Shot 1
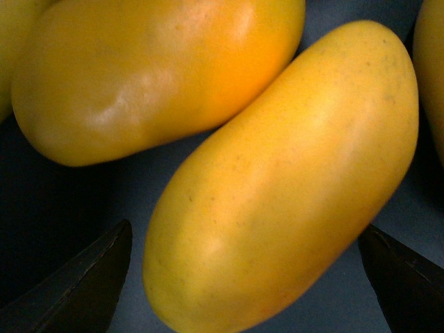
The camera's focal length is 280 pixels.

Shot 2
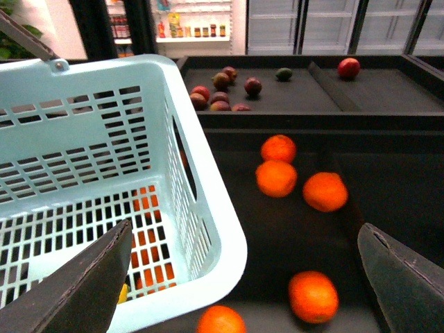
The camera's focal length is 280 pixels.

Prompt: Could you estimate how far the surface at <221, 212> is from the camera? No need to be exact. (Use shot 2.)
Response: approximately 20 centimetres

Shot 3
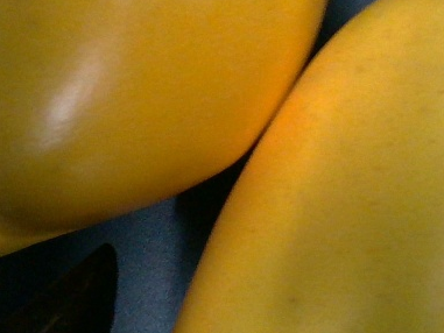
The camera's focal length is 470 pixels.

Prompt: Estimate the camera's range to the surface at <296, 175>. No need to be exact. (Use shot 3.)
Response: approximately 6 centimetres

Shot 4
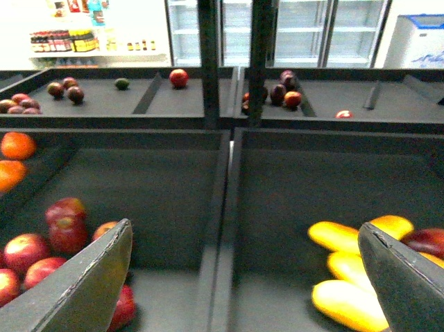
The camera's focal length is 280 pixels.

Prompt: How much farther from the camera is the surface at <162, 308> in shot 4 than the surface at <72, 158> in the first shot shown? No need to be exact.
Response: 37 centimetres

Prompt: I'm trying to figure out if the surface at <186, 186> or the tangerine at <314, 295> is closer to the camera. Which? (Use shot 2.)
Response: the surface at <186, 186>

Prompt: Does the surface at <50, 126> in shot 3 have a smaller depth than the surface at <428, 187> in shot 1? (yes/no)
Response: yes

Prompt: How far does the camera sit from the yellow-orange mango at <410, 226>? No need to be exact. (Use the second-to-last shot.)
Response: approximately 6 centimetres

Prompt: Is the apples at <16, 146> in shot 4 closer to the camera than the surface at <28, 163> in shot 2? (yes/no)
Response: no

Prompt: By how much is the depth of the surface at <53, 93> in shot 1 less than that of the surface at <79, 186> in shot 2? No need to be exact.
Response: 32 centimetres

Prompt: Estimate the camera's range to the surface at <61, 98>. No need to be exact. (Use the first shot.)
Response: approximately 9 centimetres

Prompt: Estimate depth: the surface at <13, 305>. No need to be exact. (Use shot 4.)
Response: approximately 6 centimetres

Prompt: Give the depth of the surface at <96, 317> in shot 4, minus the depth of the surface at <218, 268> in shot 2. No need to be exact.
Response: -10 centimetres

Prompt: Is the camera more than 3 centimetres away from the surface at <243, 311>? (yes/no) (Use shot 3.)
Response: yes

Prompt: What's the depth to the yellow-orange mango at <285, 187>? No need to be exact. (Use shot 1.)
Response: approximately 7 centimetres

